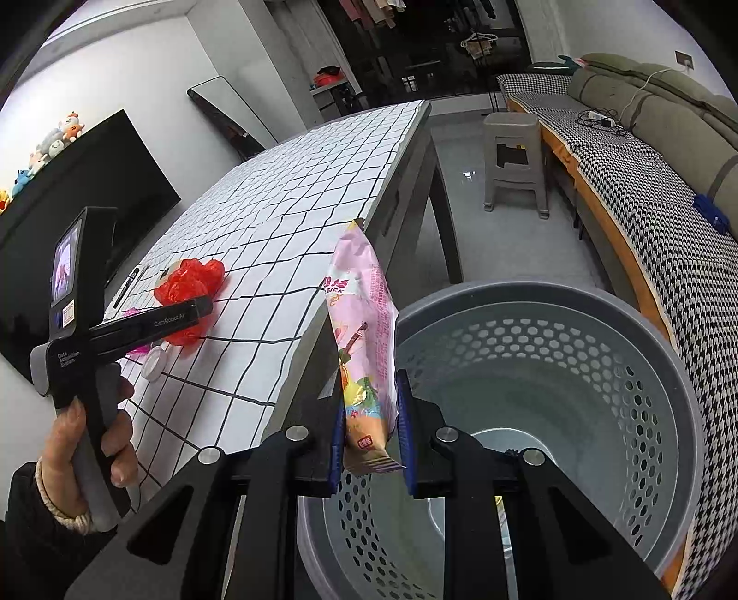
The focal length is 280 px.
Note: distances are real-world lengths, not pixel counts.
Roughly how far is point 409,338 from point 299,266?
11.8 cm

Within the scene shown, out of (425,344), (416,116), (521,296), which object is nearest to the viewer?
(521,296)

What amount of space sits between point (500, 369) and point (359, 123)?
2.285ft

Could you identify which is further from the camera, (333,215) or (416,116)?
(416,116)

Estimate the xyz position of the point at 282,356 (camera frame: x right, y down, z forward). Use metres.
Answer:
(-0.058, 0.027, 0.179)

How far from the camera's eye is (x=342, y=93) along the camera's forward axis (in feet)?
8.177

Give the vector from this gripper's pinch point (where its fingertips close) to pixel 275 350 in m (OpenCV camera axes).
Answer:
(-0.067, -0.012, 0.059)

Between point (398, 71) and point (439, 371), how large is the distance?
372.2 centimetres

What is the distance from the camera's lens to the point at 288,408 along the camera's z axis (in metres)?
0.160

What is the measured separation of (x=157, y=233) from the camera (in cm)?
132.8

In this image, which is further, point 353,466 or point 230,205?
point 230,205

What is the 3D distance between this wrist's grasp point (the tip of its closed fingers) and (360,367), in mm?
32

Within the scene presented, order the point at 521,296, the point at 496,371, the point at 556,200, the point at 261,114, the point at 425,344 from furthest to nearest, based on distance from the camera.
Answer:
1. the point at 261,114
2. the point at 556,200
3. the point at 496,371
4. the point at 425,344
5. the point at 521,296

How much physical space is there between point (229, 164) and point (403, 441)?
2.423m

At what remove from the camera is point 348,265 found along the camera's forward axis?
14.4 centimetres

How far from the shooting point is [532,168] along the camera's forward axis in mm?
1092

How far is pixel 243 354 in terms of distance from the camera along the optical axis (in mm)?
201

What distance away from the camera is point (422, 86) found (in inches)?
101.49

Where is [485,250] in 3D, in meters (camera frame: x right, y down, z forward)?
(0.531, -0.299, 1.216)

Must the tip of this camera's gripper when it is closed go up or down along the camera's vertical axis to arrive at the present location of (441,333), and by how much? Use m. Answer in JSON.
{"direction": "up", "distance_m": 0.023}

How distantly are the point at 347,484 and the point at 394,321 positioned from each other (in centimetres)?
13.5

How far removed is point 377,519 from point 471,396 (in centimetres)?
15.8

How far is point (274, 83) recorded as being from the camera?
62.60 inches

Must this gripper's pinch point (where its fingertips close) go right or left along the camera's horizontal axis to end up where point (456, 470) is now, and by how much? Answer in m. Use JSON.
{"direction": "right", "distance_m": 0.021}

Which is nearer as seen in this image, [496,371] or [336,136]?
[496,371]

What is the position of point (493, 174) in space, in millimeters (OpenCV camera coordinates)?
(644, -734, 1255)

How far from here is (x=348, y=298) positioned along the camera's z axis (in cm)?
12.9
